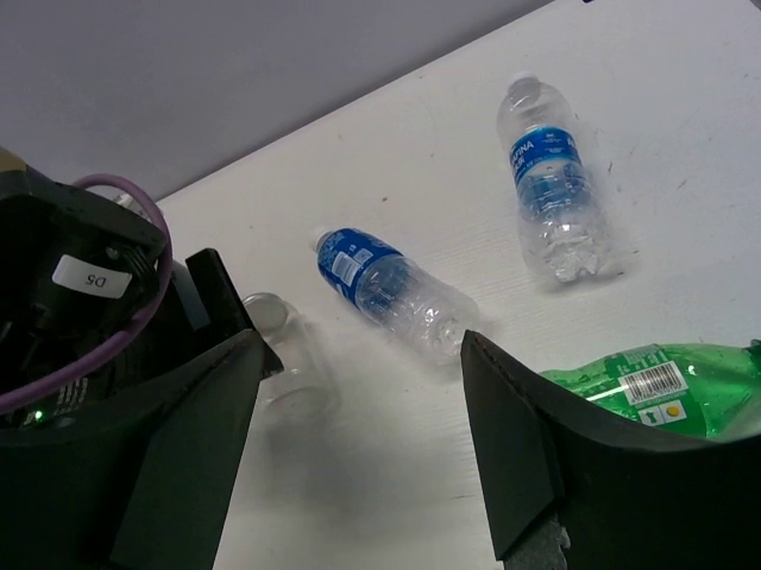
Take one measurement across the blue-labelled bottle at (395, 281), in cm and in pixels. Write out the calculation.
Actual span ≈ 6.5 cm
Edges: (371, 319), (409, 260)
Apparent span = sqrt((409 - 371)^2 + (319 - 260)^2) = 70 px
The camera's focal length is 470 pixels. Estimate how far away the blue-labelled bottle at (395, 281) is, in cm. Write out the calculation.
Depth = focal length * actual span / apparent span = 470 * 6.5 / 70 = 43.6 cm
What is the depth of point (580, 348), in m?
0.348
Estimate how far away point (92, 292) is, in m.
0.200
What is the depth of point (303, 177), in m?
0.630
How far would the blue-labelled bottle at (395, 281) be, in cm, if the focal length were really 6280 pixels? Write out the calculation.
Depth = focal length * actual span / apparent span = 6280 * 6.5 / 70 = 583.1 cm
